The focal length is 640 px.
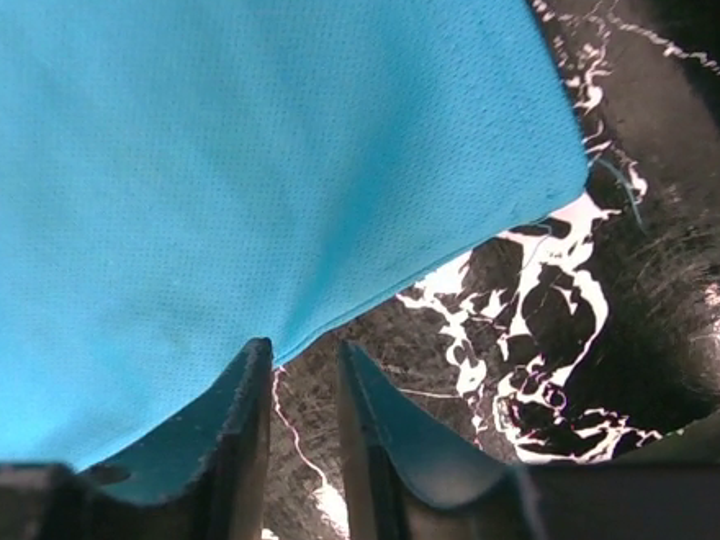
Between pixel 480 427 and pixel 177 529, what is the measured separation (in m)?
0.15

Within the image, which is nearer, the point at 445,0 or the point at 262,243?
the point at 445,0

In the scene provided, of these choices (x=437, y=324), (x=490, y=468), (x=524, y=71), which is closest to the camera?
(x=490, y=468)

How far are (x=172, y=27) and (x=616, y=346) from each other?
0.15 metres

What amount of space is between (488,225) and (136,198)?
0.09 metres

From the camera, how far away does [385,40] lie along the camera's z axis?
146 mm

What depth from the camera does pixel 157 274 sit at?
170 mm

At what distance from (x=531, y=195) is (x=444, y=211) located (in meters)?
0.02

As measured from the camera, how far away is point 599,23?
0.16m

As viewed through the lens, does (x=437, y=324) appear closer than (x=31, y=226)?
No

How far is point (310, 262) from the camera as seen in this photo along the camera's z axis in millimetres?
166

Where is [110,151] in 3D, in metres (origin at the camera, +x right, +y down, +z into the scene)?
(-0.063, -0.030, 0.156)

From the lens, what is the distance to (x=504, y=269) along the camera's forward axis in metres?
0.18

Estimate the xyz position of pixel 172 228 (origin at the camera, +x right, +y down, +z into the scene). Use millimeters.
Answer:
(-49, -11, 165)

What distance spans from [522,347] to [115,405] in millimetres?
122

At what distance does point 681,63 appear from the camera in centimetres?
16.4

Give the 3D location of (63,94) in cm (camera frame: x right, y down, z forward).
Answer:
(-7.2, -4.3, 15.0)

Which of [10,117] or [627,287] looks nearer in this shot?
[10,117]

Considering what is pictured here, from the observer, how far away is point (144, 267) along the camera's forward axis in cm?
16.9

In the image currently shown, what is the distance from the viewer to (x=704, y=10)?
0.522 feet

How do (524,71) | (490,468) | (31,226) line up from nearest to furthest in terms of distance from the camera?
1. (490,468)
2. (524,71)
3. (31,226)

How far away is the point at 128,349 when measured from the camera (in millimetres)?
177

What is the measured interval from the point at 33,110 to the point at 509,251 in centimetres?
12.9
